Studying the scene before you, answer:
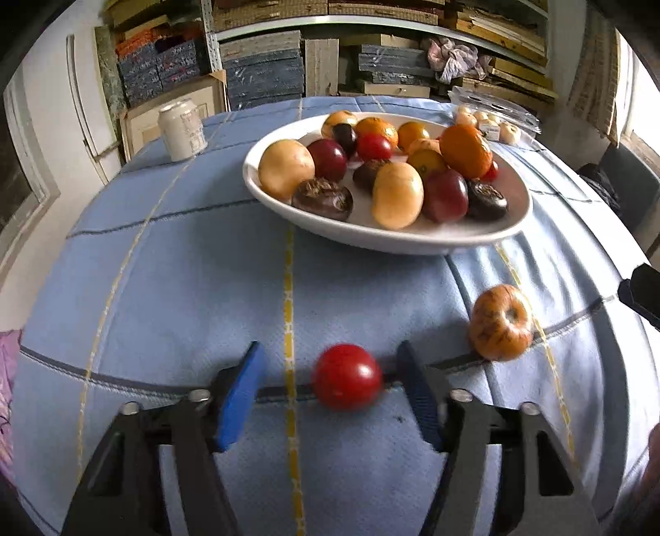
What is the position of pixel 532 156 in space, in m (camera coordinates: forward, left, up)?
(0.304, -0.359, 0.221)

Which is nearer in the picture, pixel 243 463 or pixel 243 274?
pixel 243 463

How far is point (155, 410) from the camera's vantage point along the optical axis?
0.066 metres

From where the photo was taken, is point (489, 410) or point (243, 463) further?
point (243, 463)

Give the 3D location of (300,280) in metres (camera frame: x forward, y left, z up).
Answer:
(0.154, 0.019, 0.000)

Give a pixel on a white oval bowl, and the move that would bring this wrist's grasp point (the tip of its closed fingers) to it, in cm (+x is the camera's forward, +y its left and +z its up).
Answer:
(412, 241), offset (-1.2, -4.0, 5.4)

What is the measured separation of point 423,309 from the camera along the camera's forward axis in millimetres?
139

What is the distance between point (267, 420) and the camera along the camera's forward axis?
0.104m

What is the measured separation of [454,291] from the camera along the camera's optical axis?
145mm

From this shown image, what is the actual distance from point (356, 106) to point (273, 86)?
892 millimetres

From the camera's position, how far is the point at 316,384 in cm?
10.2

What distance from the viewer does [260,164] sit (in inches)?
6.58

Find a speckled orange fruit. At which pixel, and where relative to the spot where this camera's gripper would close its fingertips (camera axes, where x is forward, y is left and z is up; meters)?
(500, 322), offset (-0.030, -0.081, 0.015)

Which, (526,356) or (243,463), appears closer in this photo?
(243,463)

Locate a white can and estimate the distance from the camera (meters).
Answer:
(181,130), 0.259 meters

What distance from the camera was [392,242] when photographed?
12.5cm

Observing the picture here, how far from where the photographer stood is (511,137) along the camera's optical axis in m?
0.314

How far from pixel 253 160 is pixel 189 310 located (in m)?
0.134

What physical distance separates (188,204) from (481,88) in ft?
4.524

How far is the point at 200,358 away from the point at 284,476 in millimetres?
77

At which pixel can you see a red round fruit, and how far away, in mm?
[346,376], 97 mm
